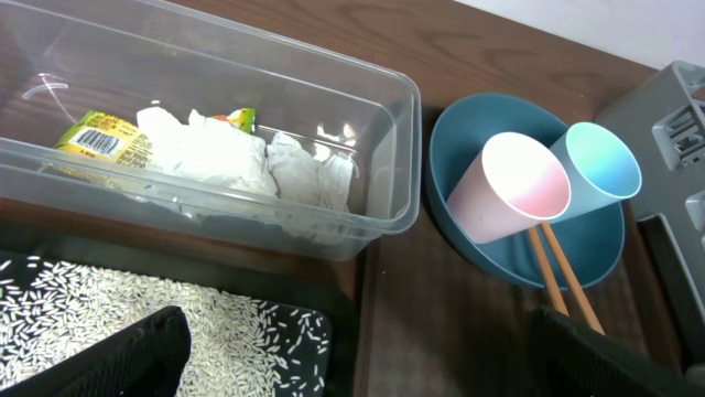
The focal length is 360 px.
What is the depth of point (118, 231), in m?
0.257
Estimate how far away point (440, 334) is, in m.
0.286
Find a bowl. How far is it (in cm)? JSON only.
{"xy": [486, 115], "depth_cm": 37.7}
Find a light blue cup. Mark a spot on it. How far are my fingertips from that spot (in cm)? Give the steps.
Where the fingertips would meet: pixel (351, 325), depth ≈ 9.5 cm
Light blue cup: pixel (596, 158), depth ≈ 33.2 cm
Forward = object depth - fingertip depth = 33.2 - 9.5 = 23.7 cm
Right of the fingertips ≈ 22.7 cm
Down from the fingertips ≈ -7.2 cm
Distance = √(forward² + right² + down²) = √(23.7² + 22.7² + (-7.2)²) = 33.6 cm
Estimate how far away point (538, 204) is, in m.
0.289
